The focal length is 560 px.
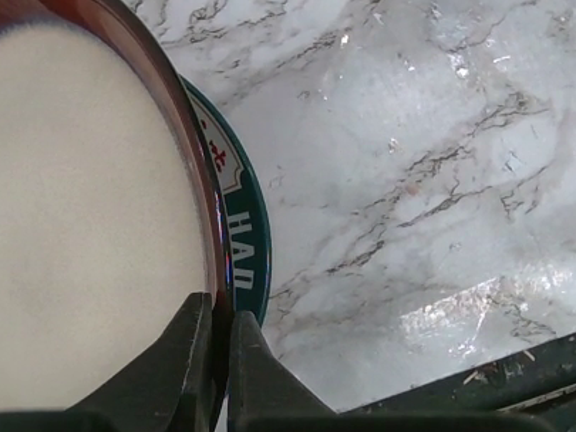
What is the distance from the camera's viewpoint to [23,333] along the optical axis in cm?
21.7

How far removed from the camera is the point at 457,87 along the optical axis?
275mm

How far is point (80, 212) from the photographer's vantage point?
196 millimetres

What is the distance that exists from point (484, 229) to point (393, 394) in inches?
3.54

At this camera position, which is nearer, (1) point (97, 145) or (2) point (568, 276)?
(1) point (97, 145)

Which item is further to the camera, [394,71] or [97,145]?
[394,71]

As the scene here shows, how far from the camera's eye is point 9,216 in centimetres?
21.0

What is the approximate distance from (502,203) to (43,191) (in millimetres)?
206

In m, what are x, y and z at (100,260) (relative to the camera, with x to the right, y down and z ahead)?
(-0.068, 0.016, 0.196)

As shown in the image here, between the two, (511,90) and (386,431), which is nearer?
(386,431)

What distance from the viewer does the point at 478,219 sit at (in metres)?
0.272

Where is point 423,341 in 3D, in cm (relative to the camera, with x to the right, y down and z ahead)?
(6.4, 6.0, 26.7)

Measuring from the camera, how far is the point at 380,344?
10.45 inches

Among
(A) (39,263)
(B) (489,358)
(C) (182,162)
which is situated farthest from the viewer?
(B) (489,358)

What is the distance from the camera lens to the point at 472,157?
27.3cm

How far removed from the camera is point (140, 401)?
81 millimetres

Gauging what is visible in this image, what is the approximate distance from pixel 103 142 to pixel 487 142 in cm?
18.0

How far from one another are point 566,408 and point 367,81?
0.184 meters

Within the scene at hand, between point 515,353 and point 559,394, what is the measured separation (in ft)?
0.105

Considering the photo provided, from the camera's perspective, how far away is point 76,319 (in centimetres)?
20.6

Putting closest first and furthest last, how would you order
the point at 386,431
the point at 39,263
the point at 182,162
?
the point at 386,431 < the point at 182,162 < the point at 39,263

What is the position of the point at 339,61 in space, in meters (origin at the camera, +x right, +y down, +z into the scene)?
(0.024, -0.073, 0.272)

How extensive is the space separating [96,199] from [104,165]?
1.3cm
